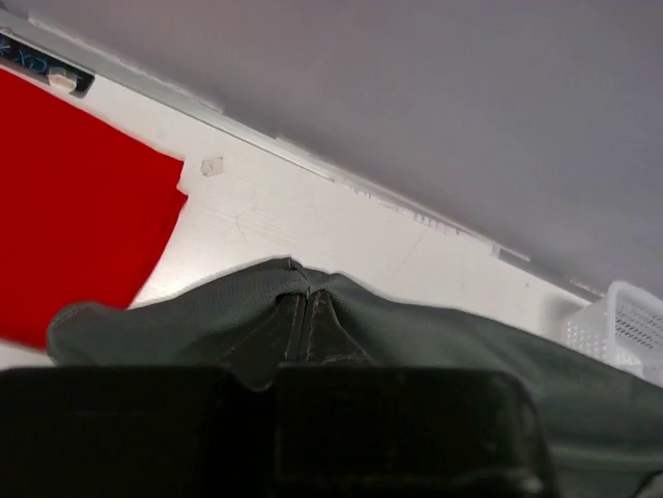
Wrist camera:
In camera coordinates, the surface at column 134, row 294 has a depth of 0.405m.
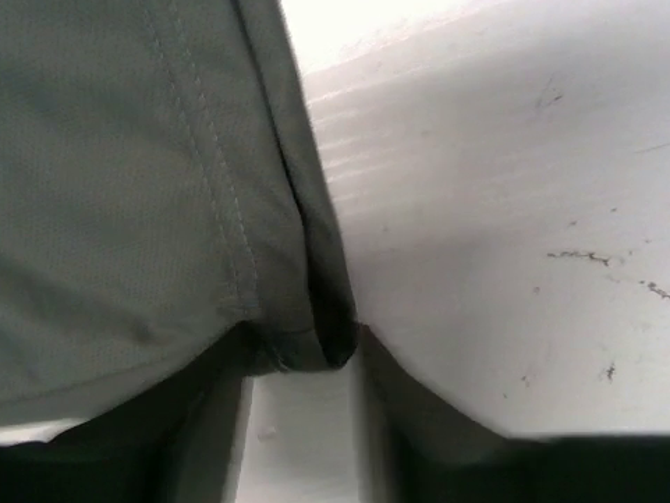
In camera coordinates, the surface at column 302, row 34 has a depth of 0.120m.
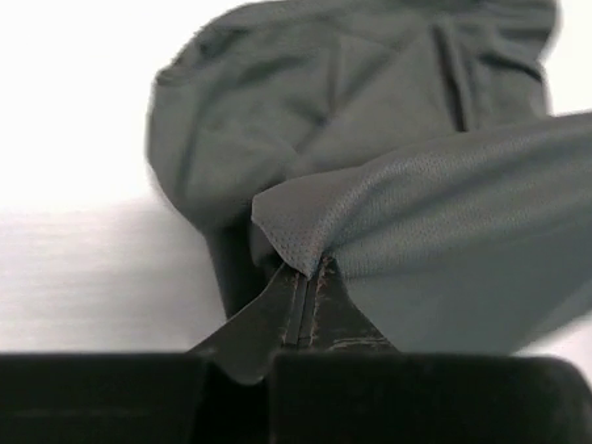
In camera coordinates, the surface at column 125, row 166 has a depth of 0.232m.
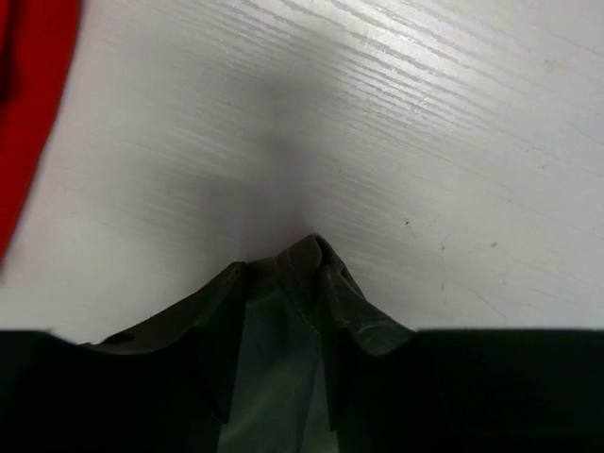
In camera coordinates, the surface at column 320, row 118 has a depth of 0.130m.
